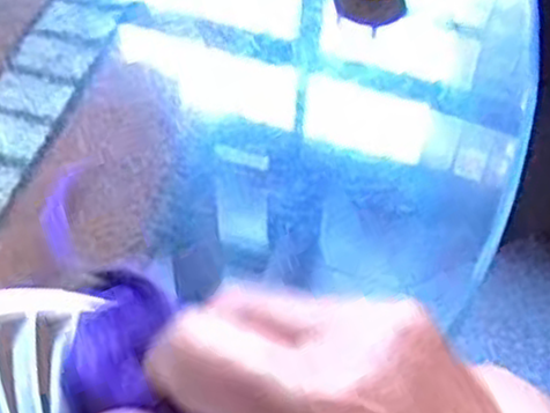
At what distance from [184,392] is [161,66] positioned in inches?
8.93

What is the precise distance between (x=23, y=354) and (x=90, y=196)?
13.8 cm

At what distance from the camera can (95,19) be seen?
1.467 ft

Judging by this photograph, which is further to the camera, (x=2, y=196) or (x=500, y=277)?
(x=500, y=277)

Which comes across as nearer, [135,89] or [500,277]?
[135,89]

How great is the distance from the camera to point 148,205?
0.386 m

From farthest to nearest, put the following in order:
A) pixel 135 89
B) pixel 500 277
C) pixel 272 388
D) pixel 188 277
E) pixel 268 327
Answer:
1. pixel 500 277
2. pixel 135 89
3. pixel 188 277
4. pixel 268 327
5. pixel 272 388

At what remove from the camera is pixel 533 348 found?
1009 mm

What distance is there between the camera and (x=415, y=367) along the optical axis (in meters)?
0.235

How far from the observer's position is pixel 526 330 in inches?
39.83

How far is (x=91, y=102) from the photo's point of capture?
0.414 m

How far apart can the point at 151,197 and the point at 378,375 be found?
0.186 m

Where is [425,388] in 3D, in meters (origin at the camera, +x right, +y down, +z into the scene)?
(0.040, 0.048, 0.234)

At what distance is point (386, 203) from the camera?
378mm

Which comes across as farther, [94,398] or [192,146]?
[192,146]

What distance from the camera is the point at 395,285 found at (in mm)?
368

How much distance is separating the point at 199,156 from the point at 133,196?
0.034 metres

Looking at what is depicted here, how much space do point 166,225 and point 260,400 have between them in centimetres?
17.0

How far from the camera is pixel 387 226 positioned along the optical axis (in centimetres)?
37.5

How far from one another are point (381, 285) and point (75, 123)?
158 mm

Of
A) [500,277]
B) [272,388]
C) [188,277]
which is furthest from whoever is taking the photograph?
[500,277]

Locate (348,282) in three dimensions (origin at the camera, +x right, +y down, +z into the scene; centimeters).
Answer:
(3.0, 3.1, 36.6)

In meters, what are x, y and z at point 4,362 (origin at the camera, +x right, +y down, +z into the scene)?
(-0.076, 0.044, 0.250)
